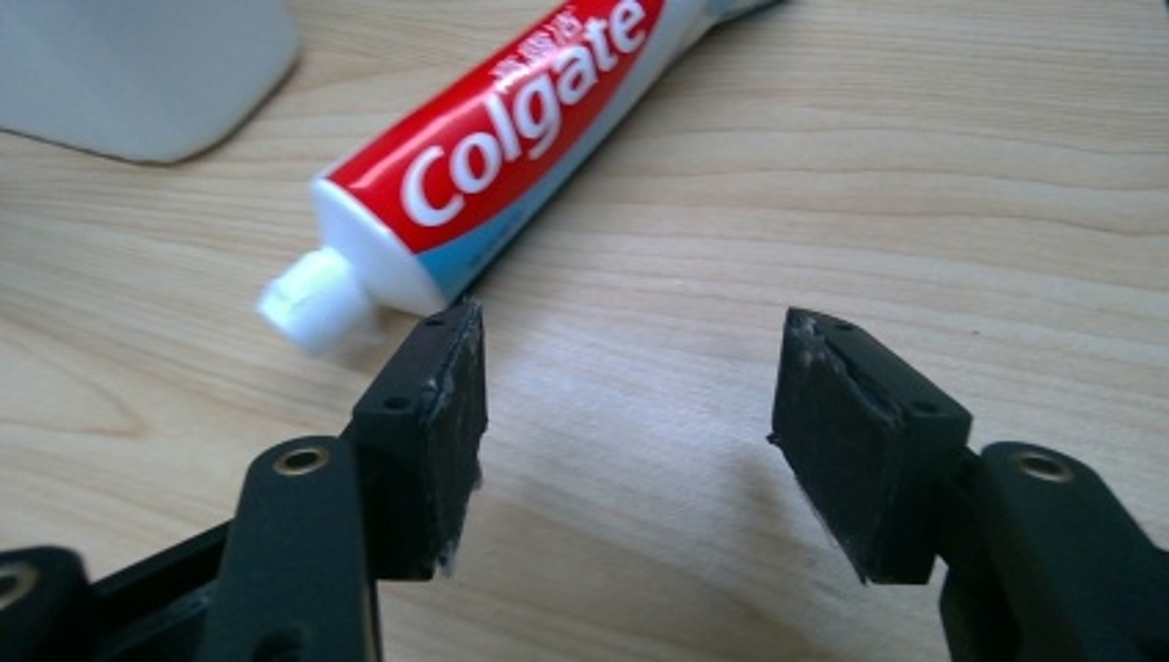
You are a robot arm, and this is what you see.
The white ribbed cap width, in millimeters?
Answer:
17
